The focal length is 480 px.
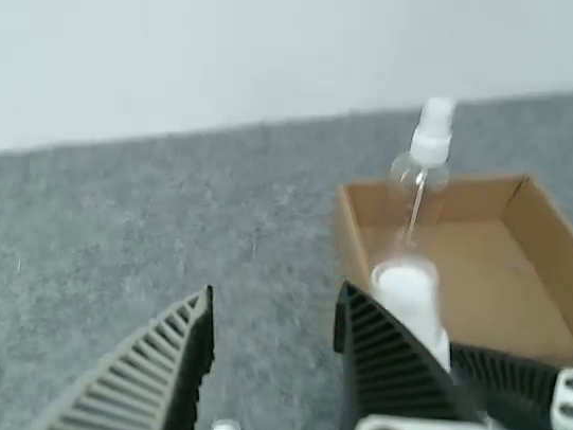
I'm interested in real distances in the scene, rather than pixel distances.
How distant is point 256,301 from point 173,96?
0.794 feet

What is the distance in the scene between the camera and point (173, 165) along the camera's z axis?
47.6cm

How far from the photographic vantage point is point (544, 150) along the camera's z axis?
51.0 cm

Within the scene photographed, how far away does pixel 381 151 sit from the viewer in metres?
0.502

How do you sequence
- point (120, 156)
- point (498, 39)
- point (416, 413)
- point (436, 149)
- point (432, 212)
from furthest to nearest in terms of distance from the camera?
point (498, 39)
point (120, 156)
point (432, 212)
point (436, 149)
point (416, 413)

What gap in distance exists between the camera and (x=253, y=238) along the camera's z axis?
0.408 meters

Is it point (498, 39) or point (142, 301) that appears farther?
point (498, 39)

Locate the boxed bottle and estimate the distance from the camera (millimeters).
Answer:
[421, 168], 321 millimeters

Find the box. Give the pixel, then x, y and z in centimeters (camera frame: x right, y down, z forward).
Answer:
(541, 227), at (19.7, 0.9, 38.1)

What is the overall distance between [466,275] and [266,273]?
0.158 m

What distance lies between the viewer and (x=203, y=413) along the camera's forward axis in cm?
30.0

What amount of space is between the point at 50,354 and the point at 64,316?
3.1 cm

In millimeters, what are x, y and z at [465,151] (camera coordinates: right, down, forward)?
(185, -65, 507)

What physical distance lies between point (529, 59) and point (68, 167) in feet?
1.683

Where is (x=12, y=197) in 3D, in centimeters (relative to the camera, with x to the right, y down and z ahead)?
(-25.5, -1.6, 43.5)

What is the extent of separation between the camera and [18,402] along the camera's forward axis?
0.987ft

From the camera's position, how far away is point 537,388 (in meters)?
0.154

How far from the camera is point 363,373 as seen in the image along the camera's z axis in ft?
0.305
